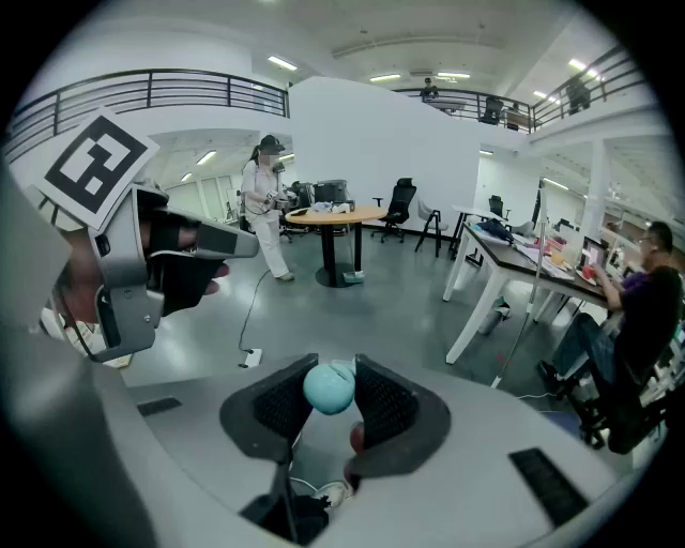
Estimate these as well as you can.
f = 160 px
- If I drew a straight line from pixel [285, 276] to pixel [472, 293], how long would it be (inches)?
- 83.6 inches.
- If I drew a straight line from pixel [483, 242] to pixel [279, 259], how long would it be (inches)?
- 72.6 inches.
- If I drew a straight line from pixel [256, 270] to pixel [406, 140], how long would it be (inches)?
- 128.1 inches.
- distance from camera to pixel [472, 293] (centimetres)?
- 147.6 centimetres.
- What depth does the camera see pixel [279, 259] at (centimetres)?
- 178.7 centimetres.
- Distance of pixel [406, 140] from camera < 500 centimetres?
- Yes.
